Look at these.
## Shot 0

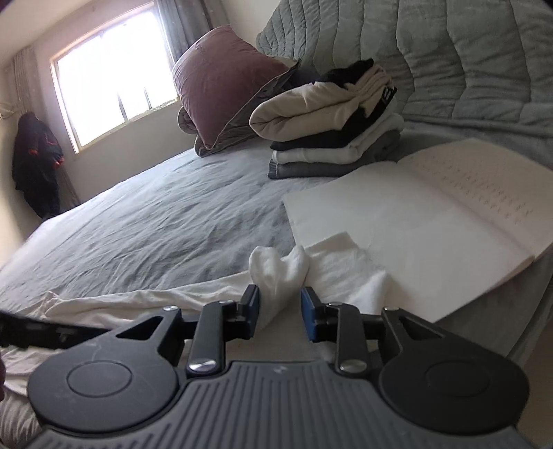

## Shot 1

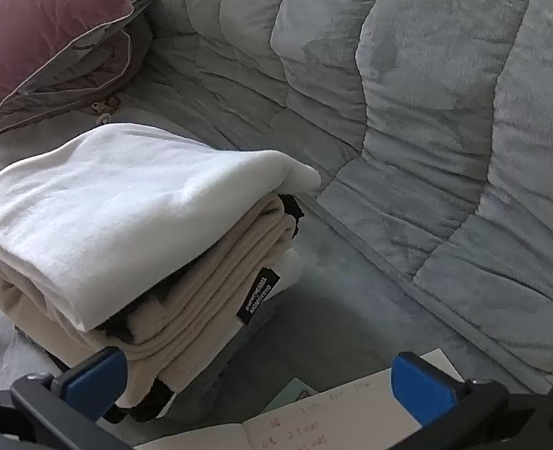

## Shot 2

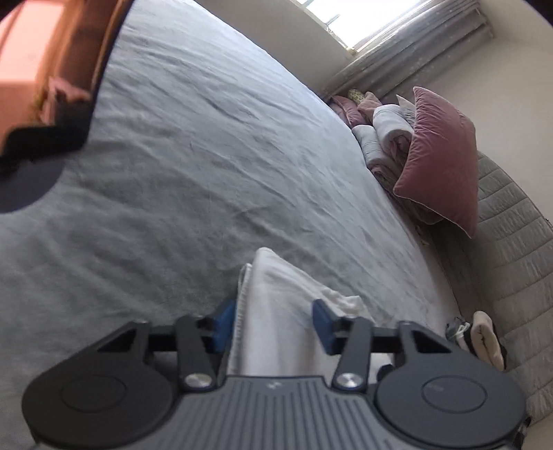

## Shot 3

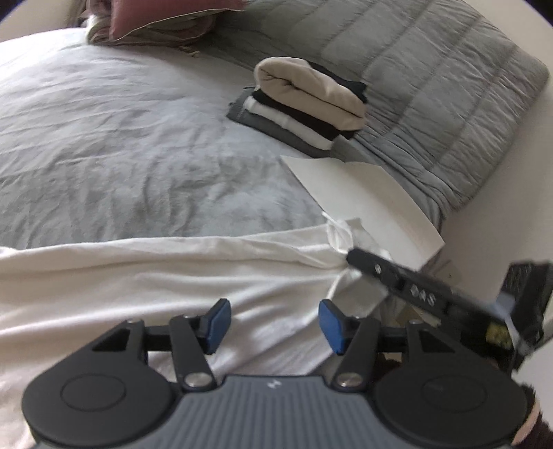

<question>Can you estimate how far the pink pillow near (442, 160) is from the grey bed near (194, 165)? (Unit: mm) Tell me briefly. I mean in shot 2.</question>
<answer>About 959 mm apart.</answer>
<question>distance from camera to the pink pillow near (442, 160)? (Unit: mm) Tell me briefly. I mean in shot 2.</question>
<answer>That's 796 mm.</answer>
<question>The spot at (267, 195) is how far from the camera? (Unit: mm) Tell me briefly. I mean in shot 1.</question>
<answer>I'd say 227 mm.</answer>
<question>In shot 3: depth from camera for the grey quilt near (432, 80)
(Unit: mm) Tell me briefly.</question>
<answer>It's roughly 448 mm from the lens.</answer>
